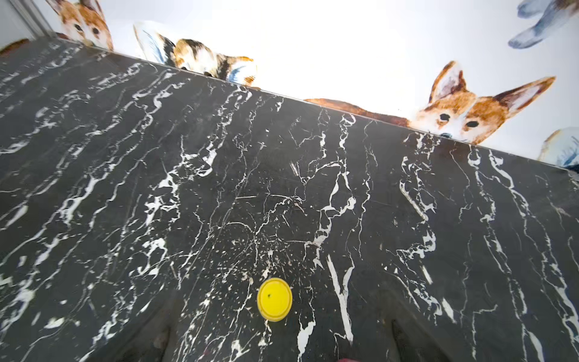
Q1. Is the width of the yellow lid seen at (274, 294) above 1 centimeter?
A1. yes

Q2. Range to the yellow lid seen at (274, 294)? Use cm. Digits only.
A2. 18.9

